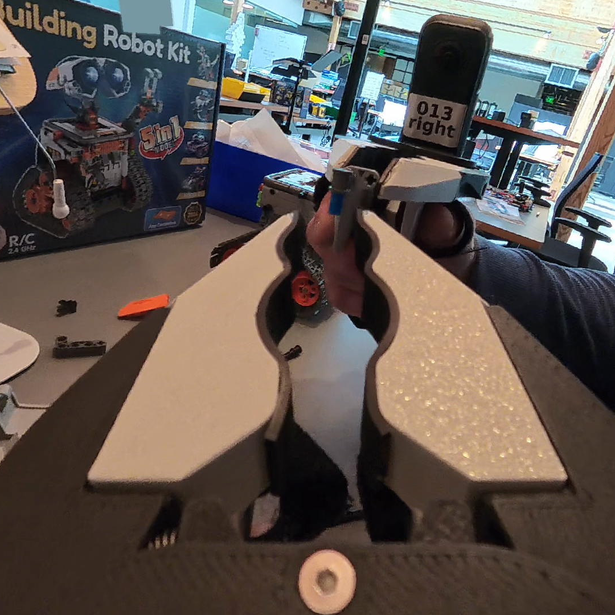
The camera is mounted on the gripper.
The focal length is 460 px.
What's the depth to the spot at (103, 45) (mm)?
The distance between the lens and the spot at (103, 45) is 405mm.
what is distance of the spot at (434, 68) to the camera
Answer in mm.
From where the picture was taken, the spot at (434, 68) is about 276mm away.
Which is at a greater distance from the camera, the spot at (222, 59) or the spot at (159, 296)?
Depth comparison of the spot at (222, 59) and the spot at (159, 296): the farther is the spot at (222, 59).
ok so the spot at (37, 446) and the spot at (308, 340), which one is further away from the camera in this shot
Between the spot at (37, 446) and the spot at (308, 340), the one lying at greater depth is the spot at (308, 340).
